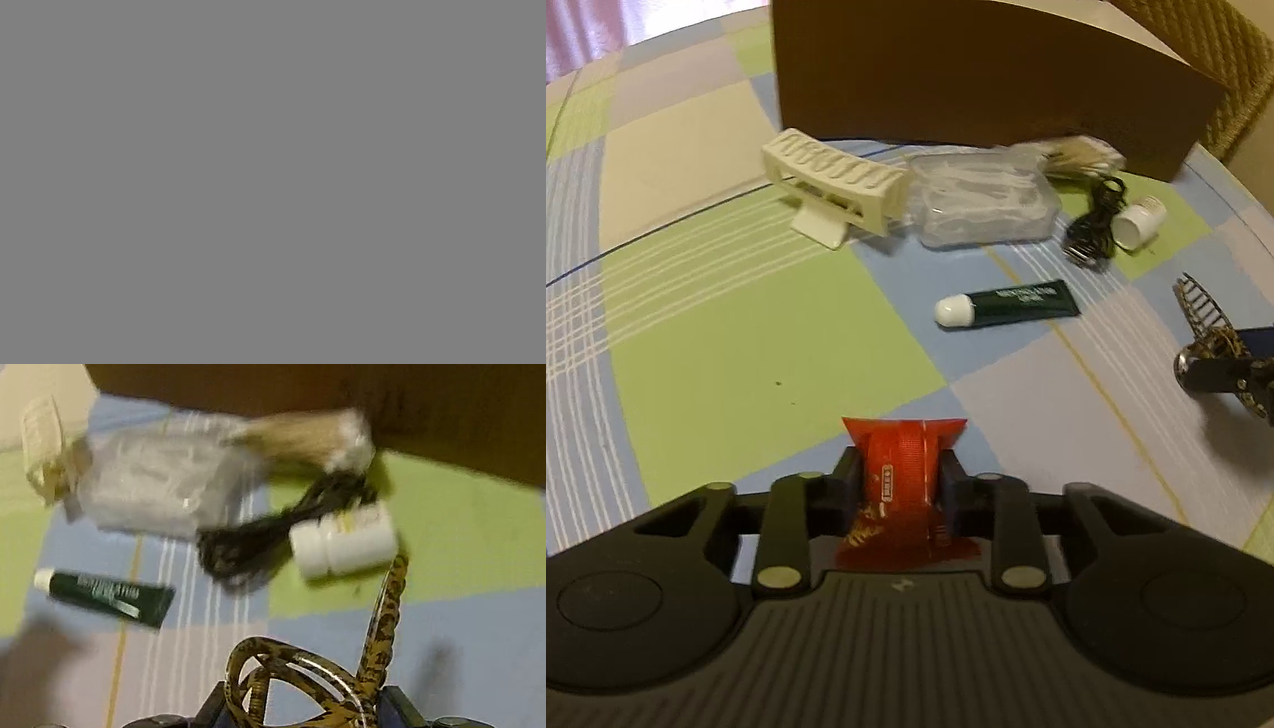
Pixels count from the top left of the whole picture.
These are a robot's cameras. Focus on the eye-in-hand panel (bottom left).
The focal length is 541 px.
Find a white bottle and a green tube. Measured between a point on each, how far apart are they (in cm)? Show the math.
White bottle: at (346, 542), depth: about 24.8 cm
Green tube: at (108, 599), depth: about 26.6 cm
Offset across the image: about 12.4 cm
Depth offset = 26.6 - 24.8 = 1.8 cm
Distance = sqrt(offset across the image^2 + depth offset^2) = sqrt(12.4^2 + 1.8^2) = 12.5 cm
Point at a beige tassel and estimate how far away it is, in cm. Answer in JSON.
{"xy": [309, 437], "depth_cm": 28.3}
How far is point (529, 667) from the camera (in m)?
0.22
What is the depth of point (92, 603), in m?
0.27
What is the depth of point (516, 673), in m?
0.22
